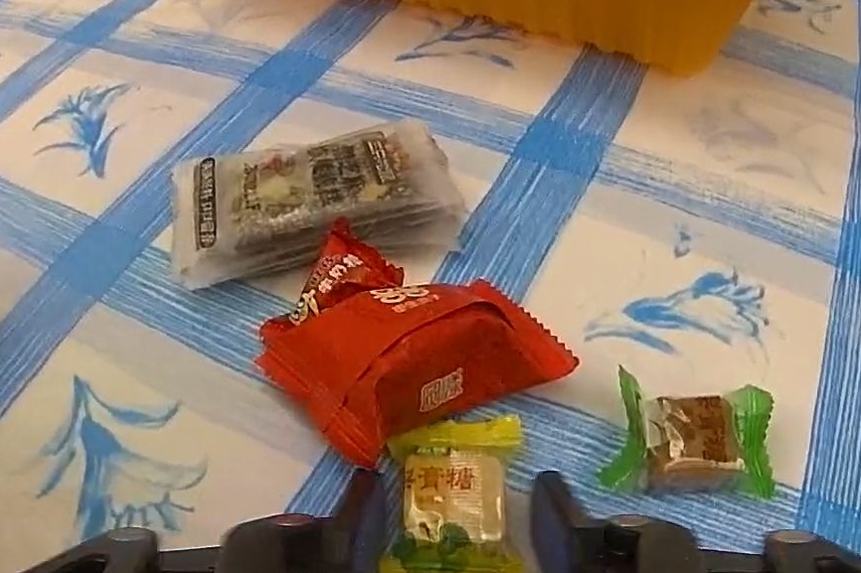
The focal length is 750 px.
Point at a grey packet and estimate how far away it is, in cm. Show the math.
Location: (311, 206)
Edge pixels: (171, 226), (453, 180)
Apparent size = √((453 − 171)² + (226 − 180)²) = 286 px
Actual size ≈ 8.4 cm
Distance = focal length × actual size / apparent size = 750 × 8.4 / 286 = 22.0 cm
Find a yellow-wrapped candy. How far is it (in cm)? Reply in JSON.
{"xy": [455, 508], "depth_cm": 15.9}
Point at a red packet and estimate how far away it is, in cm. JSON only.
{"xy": [421, 369], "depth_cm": 16.9}
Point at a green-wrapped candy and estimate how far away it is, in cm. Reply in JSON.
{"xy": [694, 439], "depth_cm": 16.7}
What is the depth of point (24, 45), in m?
0.310
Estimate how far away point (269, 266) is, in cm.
20.7
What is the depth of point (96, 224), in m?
0.231
